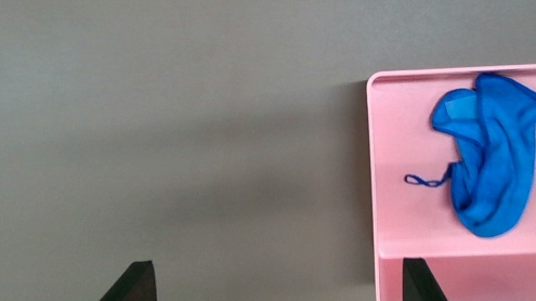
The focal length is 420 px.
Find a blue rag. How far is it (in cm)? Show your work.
Location: (491, 120)
Opposite edges: (456, 213), (514, 80)
Apparent span = sqrt((514 - 456)^2 + (213 - 80)^2) = 145 px
Physical span ≈ 16.2 cm
Distance = focal length * physical span / apparent span = 420 * 16.2 / 145 = 46.9 cm
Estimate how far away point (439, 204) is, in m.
0.497
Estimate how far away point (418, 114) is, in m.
0.484
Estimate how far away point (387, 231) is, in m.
0.505
